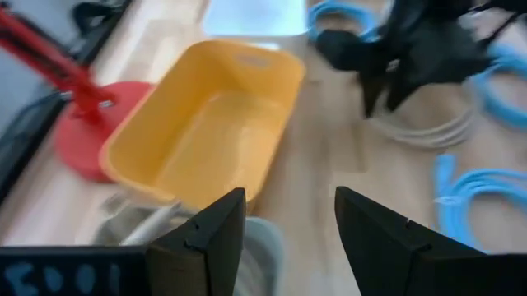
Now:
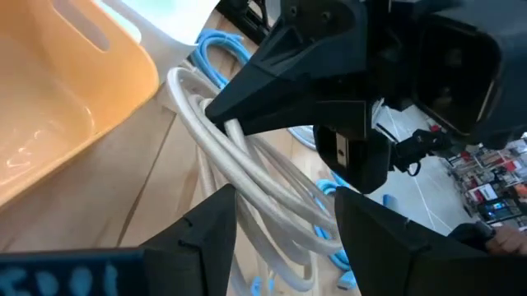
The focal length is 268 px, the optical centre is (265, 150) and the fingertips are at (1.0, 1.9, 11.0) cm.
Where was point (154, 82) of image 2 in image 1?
[302, 69]
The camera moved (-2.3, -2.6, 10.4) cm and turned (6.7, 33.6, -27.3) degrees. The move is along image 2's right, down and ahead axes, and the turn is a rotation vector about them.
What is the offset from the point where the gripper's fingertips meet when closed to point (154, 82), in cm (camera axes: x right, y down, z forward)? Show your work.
In image 1: (302, 69)
Lens distortion: small, but the parallax is too slight for a reliable depth
Depth ≈ 18.0 cm
Right of the camera = (x − centre x) × depth / focal length = (154 − 265) × 18.0 / 268 = -7.5 cm
Down from the camera = (y − centre y) × depth / focal length = (82 − 150) × 18.0 / 268 = -4.6 cm
From the fingertips = (right, down, depth) − fingertips = (-7.5, -4.6, 18.0) − (1.0, 1.9, 11.0) = (-8.5, -6.5, 7.0) cm
Between the fingers? no
